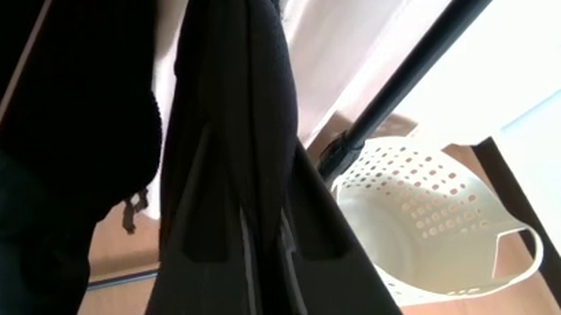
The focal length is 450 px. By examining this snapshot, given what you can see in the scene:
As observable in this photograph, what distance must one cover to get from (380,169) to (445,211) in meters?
0.203

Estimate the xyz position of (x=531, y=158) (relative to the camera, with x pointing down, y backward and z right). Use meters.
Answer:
(0.000, -1.465, 0.748)

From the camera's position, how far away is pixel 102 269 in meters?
1.089

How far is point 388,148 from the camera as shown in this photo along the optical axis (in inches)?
46.33

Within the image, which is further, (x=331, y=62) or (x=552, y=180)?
(x=552, y=180)

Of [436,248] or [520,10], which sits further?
[436,248]

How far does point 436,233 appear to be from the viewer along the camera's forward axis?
1.312 meters

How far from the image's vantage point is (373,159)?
1213 mm

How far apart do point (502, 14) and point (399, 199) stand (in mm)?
618

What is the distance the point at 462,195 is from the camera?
1221mm

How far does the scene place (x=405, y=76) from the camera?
0.347 m

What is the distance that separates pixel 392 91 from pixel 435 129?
1.085 metres

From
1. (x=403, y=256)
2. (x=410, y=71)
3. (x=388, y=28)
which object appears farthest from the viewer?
(x=403, y=256)

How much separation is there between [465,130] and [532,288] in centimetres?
50.6

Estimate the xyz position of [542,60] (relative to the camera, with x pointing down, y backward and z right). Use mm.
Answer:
(-230, -1139, 609)

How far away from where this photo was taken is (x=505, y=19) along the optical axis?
91.1cm

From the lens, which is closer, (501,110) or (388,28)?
(388,28)

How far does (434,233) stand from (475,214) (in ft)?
0.480

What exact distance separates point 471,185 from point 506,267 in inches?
16.50

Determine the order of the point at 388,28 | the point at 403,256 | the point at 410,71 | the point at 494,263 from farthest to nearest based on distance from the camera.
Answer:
1. the point at 403,256
2. the point at 494,263
3. the point at 388,28
4. the point at 410,71

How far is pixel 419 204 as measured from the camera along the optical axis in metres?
1.330

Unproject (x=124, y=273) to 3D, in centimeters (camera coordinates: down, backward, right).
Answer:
(29.9, -110.2, -40.5)

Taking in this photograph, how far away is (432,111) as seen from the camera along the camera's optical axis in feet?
4.120
